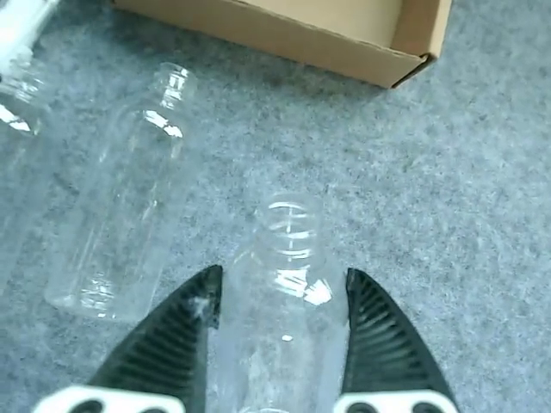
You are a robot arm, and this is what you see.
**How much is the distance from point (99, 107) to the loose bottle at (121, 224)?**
2.3 inches

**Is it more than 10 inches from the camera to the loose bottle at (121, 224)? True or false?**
False

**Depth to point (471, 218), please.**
8.7 inches

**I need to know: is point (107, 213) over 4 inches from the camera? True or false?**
True

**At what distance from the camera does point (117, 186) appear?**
7.4 inches

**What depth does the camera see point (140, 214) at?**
7.5 inches

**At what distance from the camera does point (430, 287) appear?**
8.4 inches

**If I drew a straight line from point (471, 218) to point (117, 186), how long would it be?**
7.5 inches

